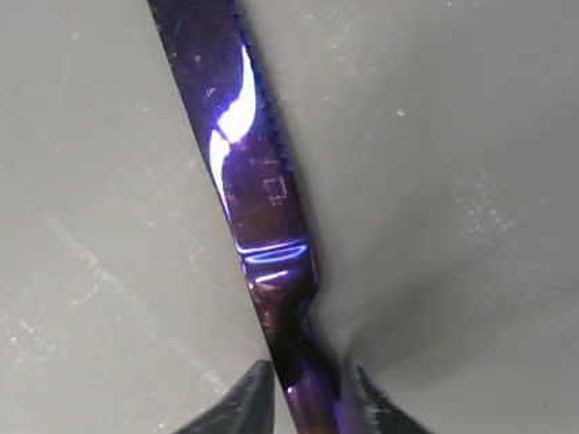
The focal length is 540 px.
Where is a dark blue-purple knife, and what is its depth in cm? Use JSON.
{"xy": [206, 47], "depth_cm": 11.0}
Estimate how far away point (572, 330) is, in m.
0.136
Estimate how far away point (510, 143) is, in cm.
11.6
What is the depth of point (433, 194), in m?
0.123
